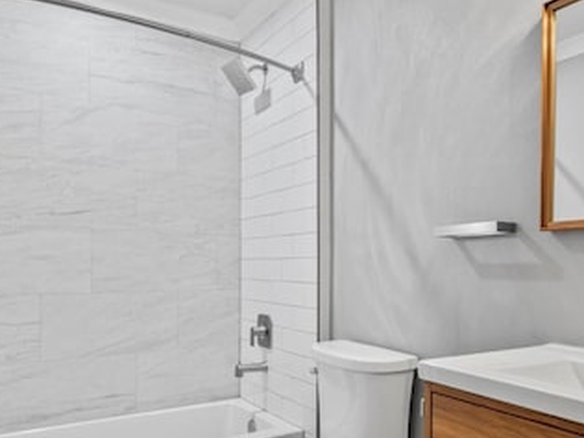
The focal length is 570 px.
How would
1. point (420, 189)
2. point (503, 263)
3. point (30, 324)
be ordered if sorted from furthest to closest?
point (30, 324), point (420, 189), point (503, 263)

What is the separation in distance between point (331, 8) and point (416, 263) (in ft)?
4.21

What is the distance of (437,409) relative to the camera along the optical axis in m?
1.27

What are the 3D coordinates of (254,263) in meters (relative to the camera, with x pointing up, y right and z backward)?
(-0.25, -0.19, -3.18)

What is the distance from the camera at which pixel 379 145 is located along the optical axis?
227cm

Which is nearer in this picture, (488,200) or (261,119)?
(488,200)

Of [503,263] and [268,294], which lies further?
[268,294]

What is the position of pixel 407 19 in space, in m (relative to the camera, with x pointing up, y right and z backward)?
(0.74, 0.44, -2.14)

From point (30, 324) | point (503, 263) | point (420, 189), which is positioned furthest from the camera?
point (30, 324)

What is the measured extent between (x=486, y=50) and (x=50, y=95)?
212cm

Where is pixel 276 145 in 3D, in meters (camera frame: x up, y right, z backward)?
(0.37, -0.06, -2.99)

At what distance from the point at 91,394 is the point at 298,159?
1544 mm

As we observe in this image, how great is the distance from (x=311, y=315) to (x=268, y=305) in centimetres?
46

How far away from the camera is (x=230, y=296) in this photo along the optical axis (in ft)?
10.8

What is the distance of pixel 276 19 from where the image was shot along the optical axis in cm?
303

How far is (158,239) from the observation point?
3.14 m

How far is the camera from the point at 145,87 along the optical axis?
3178 millimetres

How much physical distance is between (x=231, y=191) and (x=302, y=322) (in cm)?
100

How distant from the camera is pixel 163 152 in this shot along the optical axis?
10.5 ft

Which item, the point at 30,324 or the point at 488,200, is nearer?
the point at 488,200

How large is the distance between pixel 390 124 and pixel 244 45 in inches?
57.9

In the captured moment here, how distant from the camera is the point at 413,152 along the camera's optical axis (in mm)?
2087

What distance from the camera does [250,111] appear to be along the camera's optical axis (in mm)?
3283
